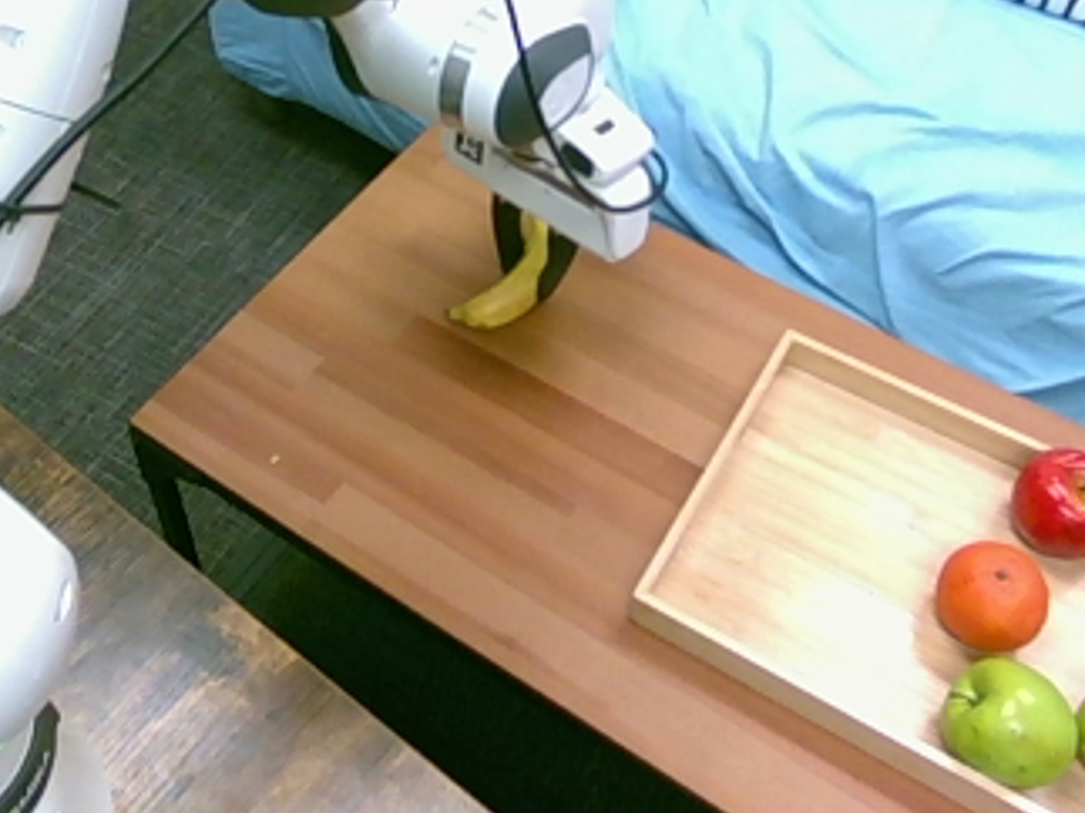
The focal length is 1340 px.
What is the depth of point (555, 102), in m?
0.94
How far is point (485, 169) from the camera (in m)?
1.14
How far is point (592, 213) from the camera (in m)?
1.06
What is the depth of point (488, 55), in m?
0.92
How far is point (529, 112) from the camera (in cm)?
92.3
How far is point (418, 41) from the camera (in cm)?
94.2
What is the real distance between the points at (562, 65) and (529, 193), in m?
0.20
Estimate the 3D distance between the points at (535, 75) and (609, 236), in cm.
19.2
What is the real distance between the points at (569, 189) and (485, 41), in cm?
19.5
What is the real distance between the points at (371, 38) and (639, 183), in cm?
25.0
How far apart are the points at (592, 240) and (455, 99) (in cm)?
20.5
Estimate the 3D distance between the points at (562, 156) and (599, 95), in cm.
5.6
